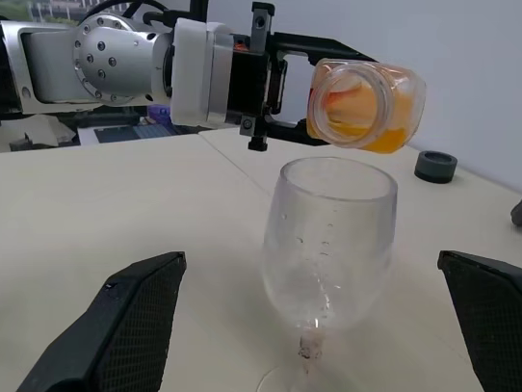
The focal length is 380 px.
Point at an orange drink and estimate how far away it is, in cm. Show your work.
Location: (394, 118)
Opposite edges: (310, 96), (421, 115)
Size in the image = √((421 - 310)² + (115 - 96)²) = 113 px
Physical size ≈ 6.5 cm
Distance = focal length · physical size / size in the image = 380 · 6.5 / 113 = 21.9 cm
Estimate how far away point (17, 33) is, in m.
0.247
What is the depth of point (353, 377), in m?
0.287
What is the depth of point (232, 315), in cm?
33.1
